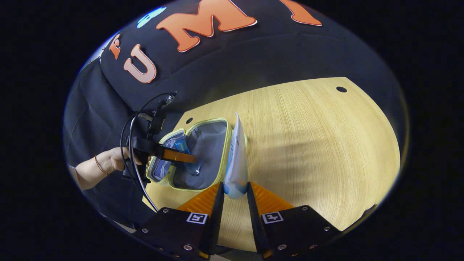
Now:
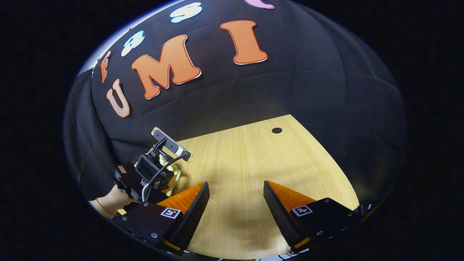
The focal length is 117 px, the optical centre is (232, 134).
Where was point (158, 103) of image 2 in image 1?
[197, 55]
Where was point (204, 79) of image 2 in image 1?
[260, 28]
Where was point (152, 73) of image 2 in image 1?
[188, 25]
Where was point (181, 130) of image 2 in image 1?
[226, 85]
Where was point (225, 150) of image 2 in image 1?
[293, 106]
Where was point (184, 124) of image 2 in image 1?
[233, 78]
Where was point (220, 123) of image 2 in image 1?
[277, 77]
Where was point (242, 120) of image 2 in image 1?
[302, 76]
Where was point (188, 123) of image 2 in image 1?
[239, 75]
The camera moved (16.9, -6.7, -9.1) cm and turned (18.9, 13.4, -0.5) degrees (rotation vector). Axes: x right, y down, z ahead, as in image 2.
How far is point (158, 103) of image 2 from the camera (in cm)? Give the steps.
In image 1: (197, 55)
Lens distortion: too large to triangulate
Estimated depth ≈ 55.2 cm
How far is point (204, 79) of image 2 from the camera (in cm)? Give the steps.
In image 1: (260, 28)
Lens distortion: too large to triangulate
Estimated depth ≈ 49.2 cm
